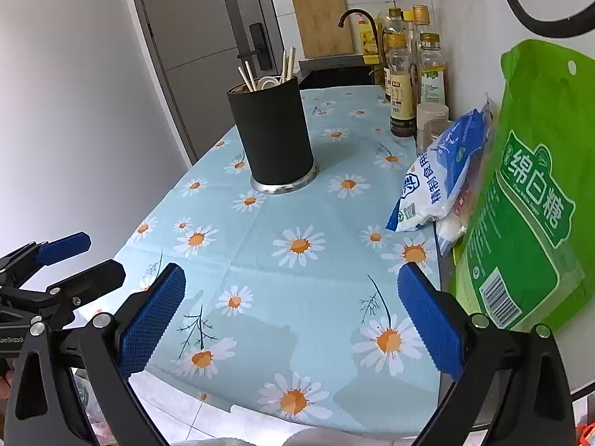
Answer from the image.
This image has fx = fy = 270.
Quick check: width of the black cup @ (270, 116)?
1: 153mm
2: 100mm
3: 234mm
4: 65mm
2
